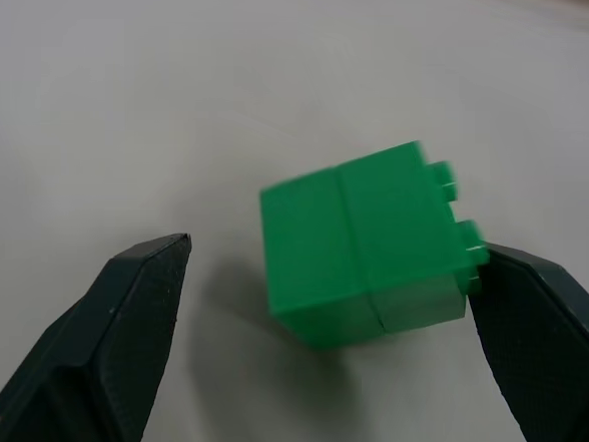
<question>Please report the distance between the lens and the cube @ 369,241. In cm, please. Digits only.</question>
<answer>8.1</answer>
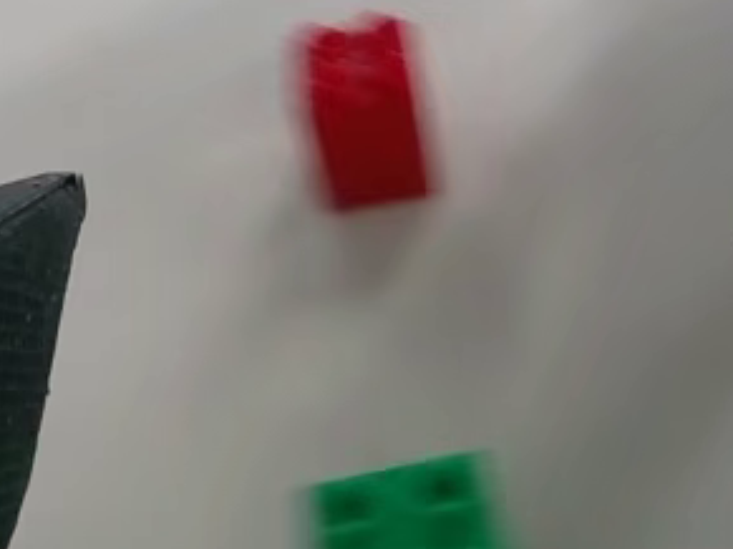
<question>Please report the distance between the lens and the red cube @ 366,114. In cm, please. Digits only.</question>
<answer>25.4</answer>
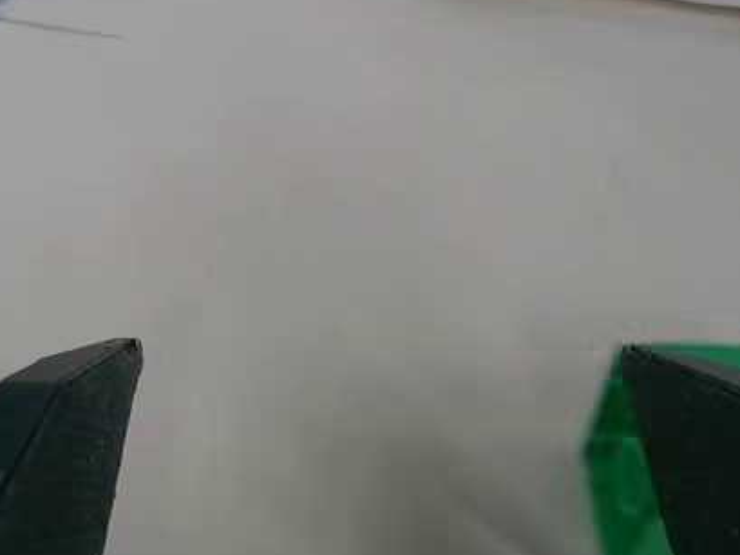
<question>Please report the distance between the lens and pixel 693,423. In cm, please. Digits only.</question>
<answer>8.5</answer>
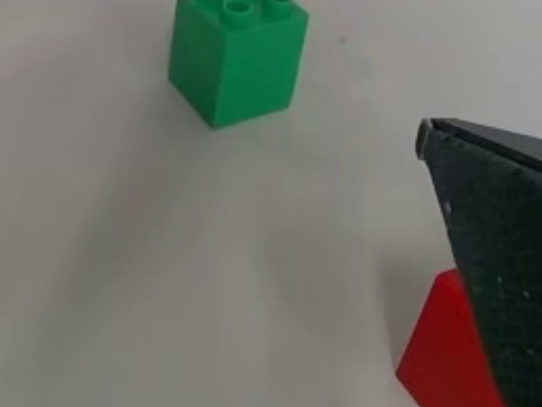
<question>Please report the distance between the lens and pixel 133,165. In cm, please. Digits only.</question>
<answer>25.5</answer>
